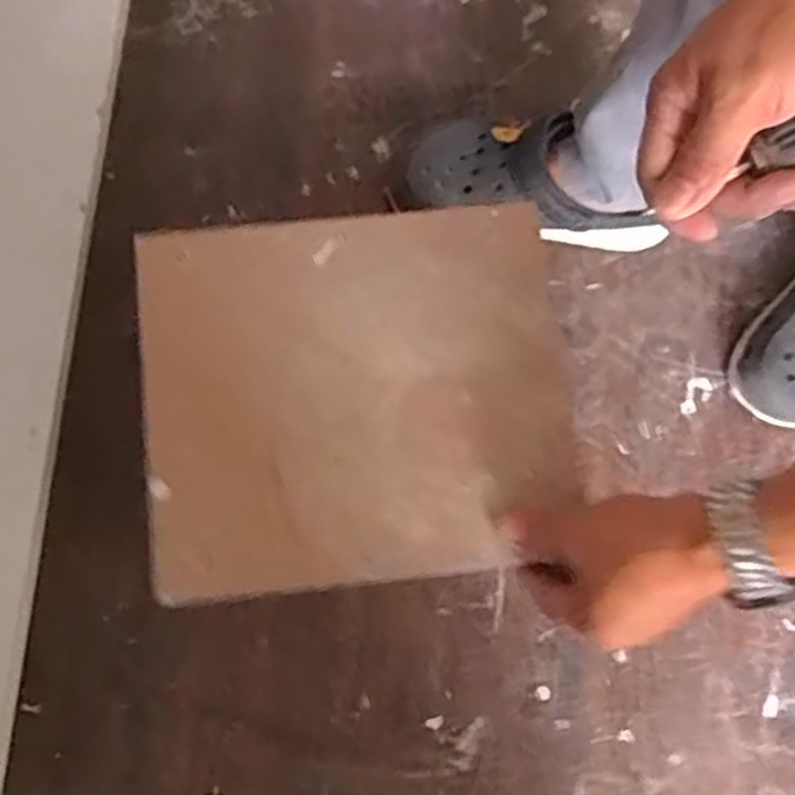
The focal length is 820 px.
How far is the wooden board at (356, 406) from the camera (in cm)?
49.3
